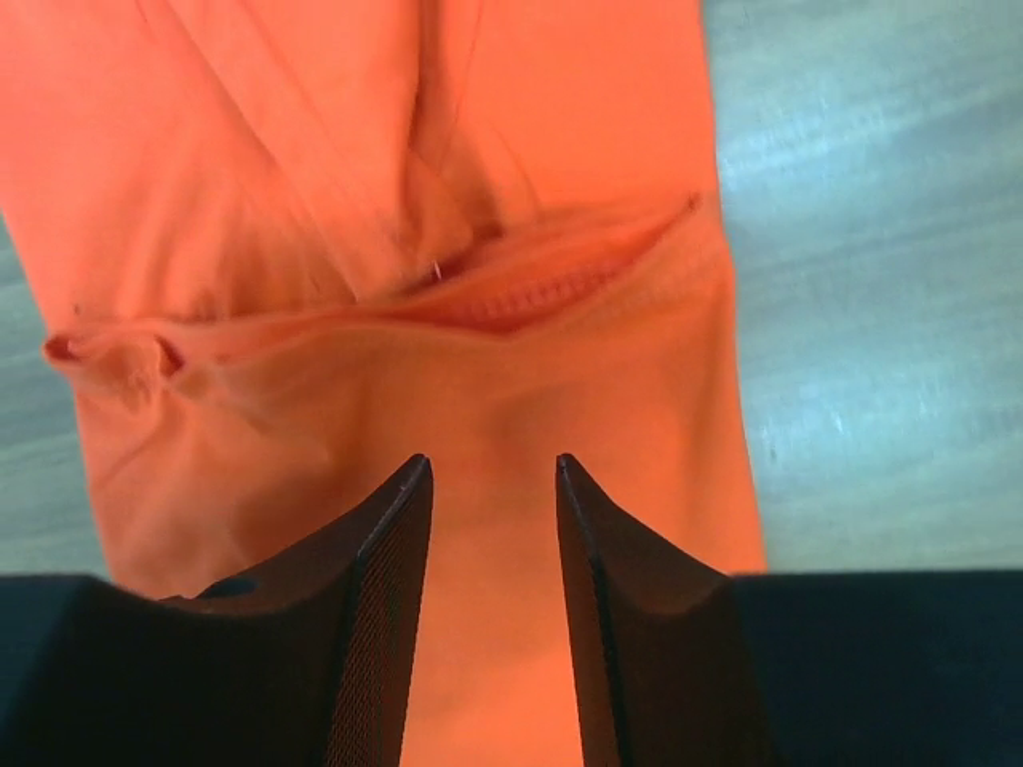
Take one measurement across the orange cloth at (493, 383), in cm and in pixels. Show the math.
Actual span ≈ 20.7 cm
Opposite edges: (72, 383), (736, 383)
Apparent span = 736 - 72 = 664 px
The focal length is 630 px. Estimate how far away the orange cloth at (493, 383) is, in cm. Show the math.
Distance = focal length × actual span / apparent span = 630 × 20.7 / 664 = 19.6 cm
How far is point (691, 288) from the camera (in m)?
0.168
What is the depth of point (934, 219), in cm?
16.4
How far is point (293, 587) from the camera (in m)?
0.074
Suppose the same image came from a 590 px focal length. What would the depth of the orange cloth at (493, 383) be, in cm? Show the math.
Distance = focal length × actual span / apparent span = 590 × 20.7 / 664 = 18.4 cm
